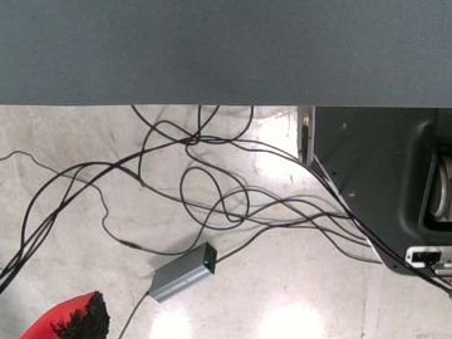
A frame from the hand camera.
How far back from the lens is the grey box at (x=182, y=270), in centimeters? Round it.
139 cm
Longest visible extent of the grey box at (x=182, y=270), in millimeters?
225 mm
